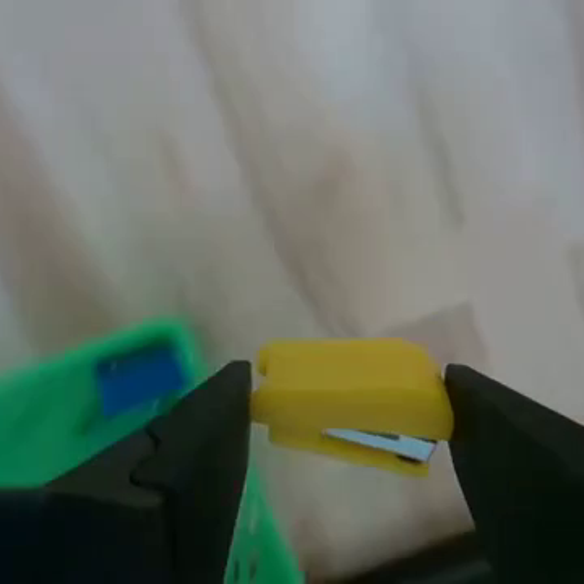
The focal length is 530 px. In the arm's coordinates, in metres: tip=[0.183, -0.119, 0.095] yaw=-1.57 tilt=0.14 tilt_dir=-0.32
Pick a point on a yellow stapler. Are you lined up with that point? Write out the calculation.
Yellow stapler: pixel (351, 403)
Where the gripper would land: (349, 384)
Offset right in the image ≈ -0.003 m
Offset up in the image ≈ 0.004 m
Image right, in the arm's axes = (cos(yaw), sin(yaw)) = (cos(-1.57), sin(-1.57)) = (0.001, -1.000)
Image up, in the arm's axes = (-sin(yaw), cos(yaw)) = (1.000, 0.001)
Move = offset right × image right + offset up × image up = -0.003 × (0.001, -1.000) + 0.004 × (1.000, 0.001) = (0.004, 0.003) m
Goal = tip + move = (0.183, -0.119) + (0.004, 0.003) = (0.187, -0.116) m
Length of the move = √(0.004² + 0.003²) = 0.005 m
Lined up (within 0.02 m)? 0.005 < 0.02, so yes
